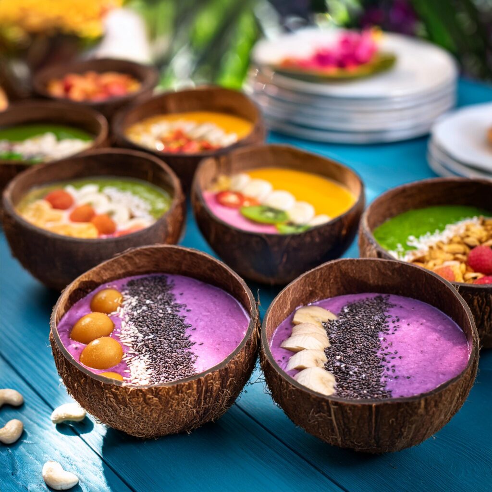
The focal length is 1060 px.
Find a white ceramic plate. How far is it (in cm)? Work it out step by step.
Pixel: (344, 103)
Endpoints: (244, 88), (455, 92)
Size in pixels = sqrt((455 - 244)^2 + (92 - 88)^2) = 211 px
Real size ≈ 21.4 cm
Depth = focal length * real size / size in pixels = 1060 * 21.4 / 211 = 107.5 cm
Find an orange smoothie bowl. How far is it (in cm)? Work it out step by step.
Pixel: (268, 241)
Endpoints: (192, 208), (360, 214)
Size in pixels = sqrt((360 - 192)^2 + (214 - 208)^2) = 168 px
Real size ≈ 13.1 cm
Depth = focal length * real size / size in pixels = 1060 * 13.1 / 168 = 82.7 cm
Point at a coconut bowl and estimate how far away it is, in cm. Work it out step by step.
Pixel: (368, 412)
Endpoints: (351, 260), (384, 452)
Size in pixels = sqrt((384 - 351)^2 + (452 - 260)^2) = 195 px
Real size ≈ 12.1 cm
Depth = focal length * real size / size in pixels = 1060 * 12.1 / 195 = 65.8 cm
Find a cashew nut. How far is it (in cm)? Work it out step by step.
Pixel: (67, 413)
Endpoints: (51, 415), (85, 411)
Size in pixels = sqrt((85 - 51)^2 + (415 - 411)^2) = 34 px
Real size ≈ 2.3 cm
Depth = focal length * real size / size in pixels = 1060 * 2.3 / 34 = 71.7 cm
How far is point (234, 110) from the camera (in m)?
1.09
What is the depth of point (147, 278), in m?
0.77
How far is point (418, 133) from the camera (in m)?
1.09
